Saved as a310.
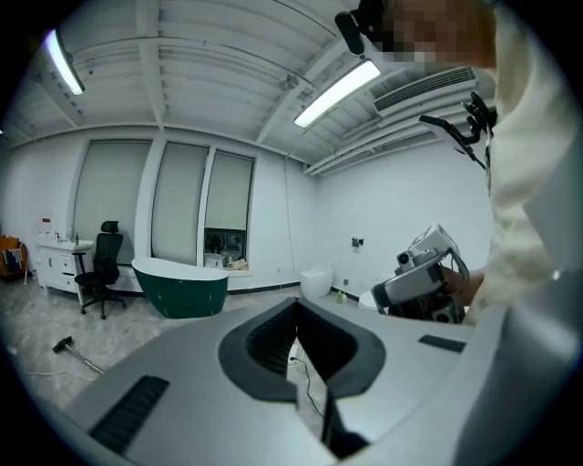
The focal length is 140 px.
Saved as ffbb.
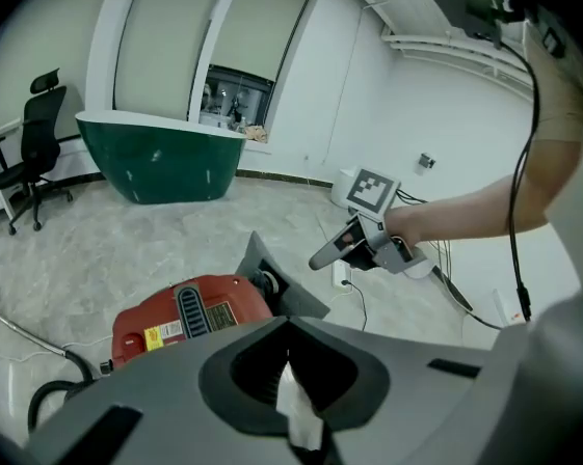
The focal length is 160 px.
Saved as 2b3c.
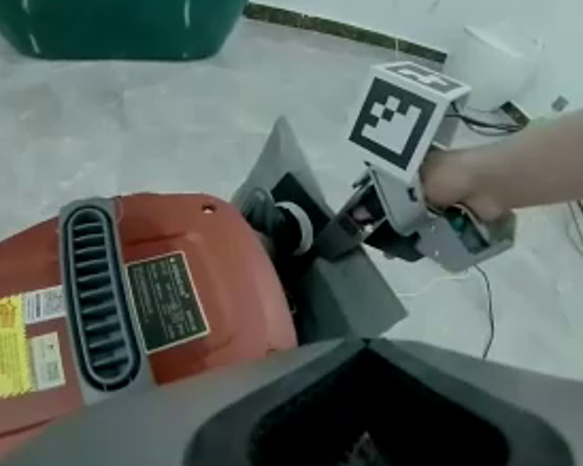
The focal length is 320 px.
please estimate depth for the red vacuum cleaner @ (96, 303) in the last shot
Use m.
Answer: 0.16 metres
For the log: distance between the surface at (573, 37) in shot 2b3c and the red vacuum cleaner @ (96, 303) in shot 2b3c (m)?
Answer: 2.51 metres
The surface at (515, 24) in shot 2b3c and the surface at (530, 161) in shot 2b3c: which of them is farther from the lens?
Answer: the surface at (515, 24) in shot 2b3c
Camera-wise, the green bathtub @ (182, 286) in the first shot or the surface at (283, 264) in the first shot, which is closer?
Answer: the green bathtub @ (182, 286) in the first shot
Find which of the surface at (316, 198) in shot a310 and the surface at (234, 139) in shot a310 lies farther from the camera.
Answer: the surface at (316, 198) in shot a310
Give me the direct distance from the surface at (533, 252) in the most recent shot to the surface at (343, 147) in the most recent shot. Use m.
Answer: 0.83 metres
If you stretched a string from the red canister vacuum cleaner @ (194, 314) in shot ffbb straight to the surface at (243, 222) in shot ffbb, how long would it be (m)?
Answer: 0.99 metres
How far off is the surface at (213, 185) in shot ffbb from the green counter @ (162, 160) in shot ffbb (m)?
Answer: 0.41 metres
